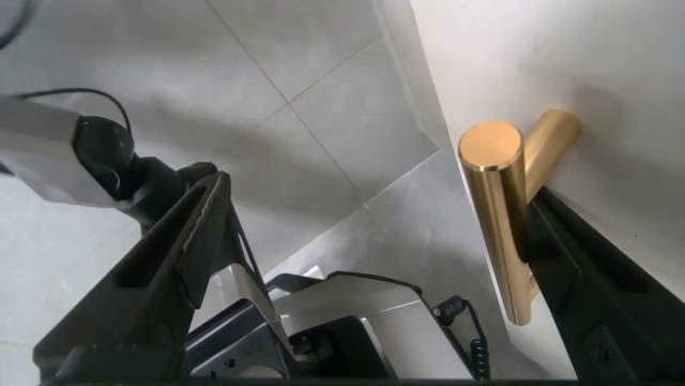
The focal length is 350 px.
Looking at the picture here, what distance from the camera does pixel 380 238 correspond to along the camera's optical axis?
34.54 inches

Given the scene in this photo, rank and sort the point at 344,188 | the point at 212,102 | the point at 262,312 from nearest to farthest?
the point at 262,312, the point at 212,102, the point at 344,188

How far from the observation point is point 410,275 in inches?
31.50

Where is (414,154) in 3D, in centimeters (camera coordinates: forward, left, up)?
(86.2, -18.4, 9.1)

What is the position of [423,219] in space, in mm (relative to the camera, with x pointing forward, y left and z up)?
(844, -200, -65)

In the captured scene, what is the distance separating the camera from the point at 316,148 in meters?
0.75

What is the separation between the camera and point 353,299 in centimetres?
56.3

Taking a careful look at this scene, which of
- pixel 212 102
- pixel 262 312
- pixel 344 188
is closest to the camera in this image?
pixel 262 312

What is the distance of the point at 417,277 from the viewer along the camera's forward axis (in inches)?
31.07

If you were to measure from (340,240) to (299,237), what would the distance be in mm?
112

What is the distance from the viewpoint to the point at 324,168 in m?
0.80

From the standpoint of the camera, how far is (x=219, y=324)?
366 millimetres

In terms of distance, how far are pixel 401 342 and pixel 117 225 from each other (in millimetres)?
566

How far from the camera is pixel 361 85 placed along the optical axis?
68.1 cm

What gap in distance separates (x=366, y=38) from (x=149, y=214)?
0.47 m

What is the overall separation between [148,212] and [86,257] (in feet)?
1.39

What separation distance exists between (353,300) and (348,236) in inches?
14.75

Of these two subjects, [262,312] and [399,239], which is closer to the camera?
[262,312]

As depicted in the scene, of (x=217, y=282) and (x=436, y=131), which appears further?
(x=436, y=131)

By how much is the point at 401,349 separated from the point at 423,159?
510mm

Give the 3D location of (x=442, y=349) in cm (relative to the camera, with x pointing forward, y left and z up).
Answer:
(46.5, -13.7, -20.9)

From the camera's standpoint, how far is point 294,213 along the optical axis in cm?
87.2

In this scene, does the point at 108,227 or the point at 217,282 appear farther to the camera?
the point at 108,227
